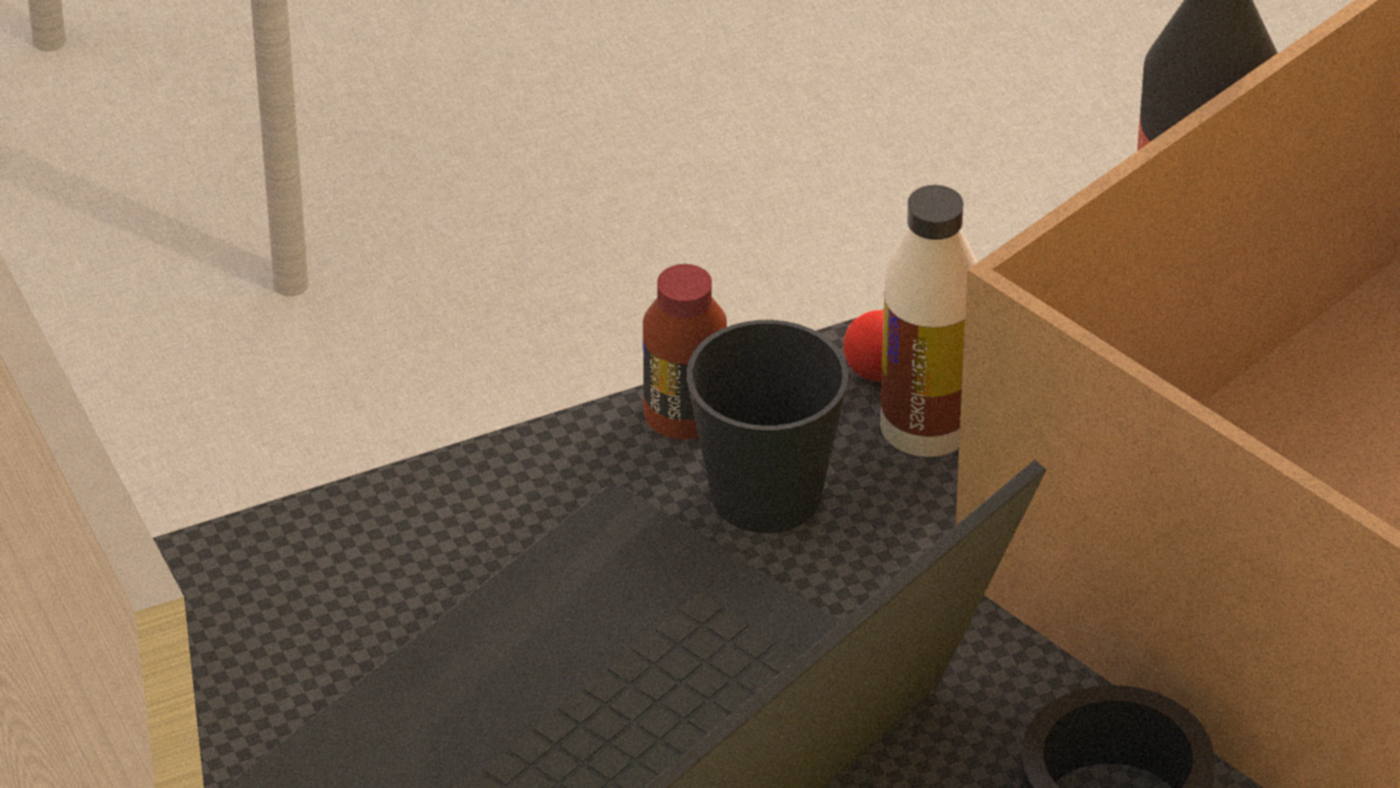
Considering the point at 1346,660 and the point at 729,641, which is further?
the point at 729,641

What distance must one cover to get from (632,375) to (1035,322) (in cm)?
146.1

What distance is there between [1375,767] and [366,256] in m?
1.707

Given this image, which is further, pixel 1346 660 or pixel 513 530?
pixel 513 530

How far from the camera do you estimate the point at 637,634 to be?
2681 mm

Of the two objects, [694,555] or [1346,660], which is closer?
[1346,660]

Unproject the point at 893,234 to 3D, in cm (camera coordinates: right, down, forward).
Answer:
(15.7, -12.9, 412.3)

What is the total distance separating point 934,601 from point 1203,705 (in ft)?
0.629

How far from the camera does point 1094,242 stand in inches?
104.02

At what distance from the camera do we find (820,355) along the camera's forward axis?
273.8 cm

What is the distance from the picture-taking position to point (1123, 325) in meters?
2.710

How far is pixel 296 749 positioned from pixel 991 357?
41.1 centimetres

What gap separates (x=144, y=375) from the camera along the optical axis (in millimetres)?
4004

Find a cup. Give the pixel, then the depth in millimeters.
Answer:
[767, 420], 2778 millimeters

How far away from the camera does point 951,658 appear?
263.8cm

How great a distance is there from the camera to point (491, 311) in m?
4.057

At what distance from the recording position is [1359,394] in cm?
282.7

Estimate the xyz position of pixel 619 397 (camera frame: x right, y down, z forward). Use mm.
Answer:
(-45, 2, 2831)
